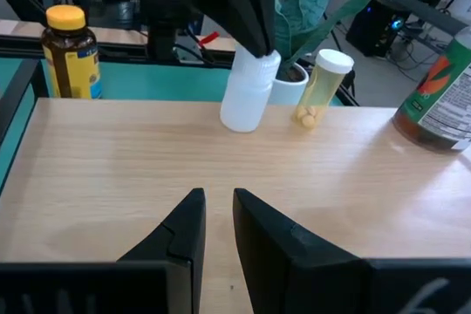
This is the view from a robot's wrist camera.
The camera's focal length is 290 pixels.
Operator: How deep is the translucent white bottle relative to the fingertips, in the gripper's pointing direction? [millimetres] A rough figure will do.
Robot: 113 millimetres
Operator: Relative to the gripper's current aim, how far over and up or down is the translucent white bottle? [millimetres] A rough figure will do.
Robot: Right 22 millimetres / up 20 millimetres
